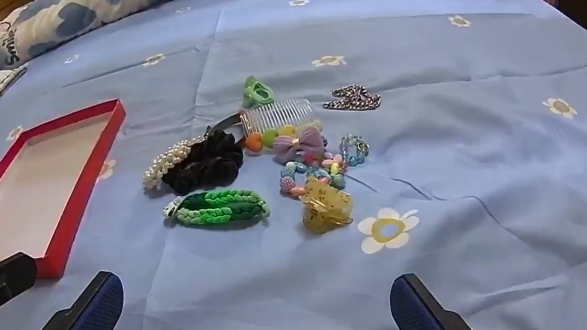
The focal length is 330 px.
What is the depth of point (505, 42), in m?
0.411
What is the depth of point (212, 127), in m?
0.392
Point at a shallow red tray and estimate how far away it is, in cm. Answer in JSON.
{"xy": [32, 188], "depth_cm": 38.4}
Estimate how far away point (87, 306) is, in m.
0.086
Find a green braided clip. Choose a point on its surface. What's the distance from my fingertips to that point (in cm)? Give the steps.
Where the fingertips would meet: pixel (256, 273), depth ≈ 12.9 cm
Green braided clip: pixel (220, 210), depth ≈ 26.9 cm
Ahead = object depth − fingertip depth = 26.9 − 12.9 = 14.0 cm
Right of the fingertips ≈ -2.8 cm
Down from the fingertips ≈ -1.3 cm
Straight-line distance = √(ahead² + right² + down²) = √(14.0² + (-2.8)² + (-1.3)²) = 14.3 cm
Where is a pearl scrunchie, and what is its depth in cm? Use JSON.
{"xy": [166, 161], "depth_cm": 31.0}
